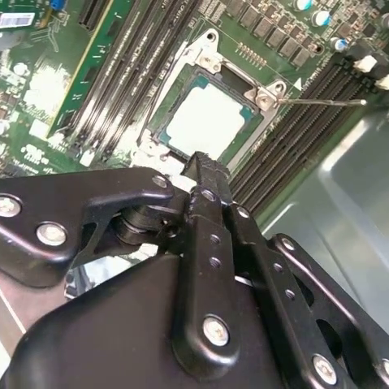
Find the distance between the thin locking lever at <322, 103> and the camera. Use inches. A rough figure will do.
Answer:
8
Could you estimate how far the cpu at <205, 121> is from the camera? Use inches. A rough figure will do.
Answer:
9
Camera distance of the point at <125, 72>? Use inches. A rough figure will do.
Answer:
8
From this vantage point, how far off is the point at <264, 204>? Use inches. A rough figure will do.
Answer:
10
